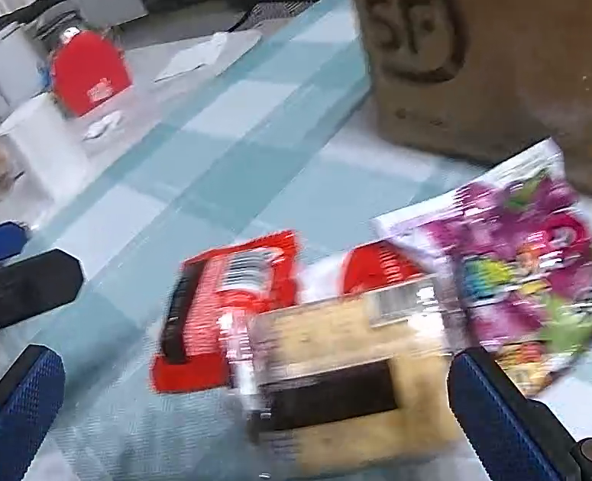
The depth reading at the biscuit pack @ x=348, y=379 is 15.3 cm.
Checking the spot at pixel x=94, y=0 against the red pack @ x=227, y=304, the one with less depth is the red pack @ x=227, y=304.
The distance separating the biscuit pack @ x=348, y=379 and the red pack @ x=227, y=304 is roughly 7.6 cm.
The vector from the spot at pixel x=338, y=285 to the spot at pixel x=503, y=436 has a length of 12.8 cm.
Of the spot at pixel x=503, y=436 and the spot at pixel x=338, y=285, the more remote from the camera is the spot at pixel x=338, y=285.
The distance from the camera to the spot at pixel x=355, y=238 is 25.7 cm.
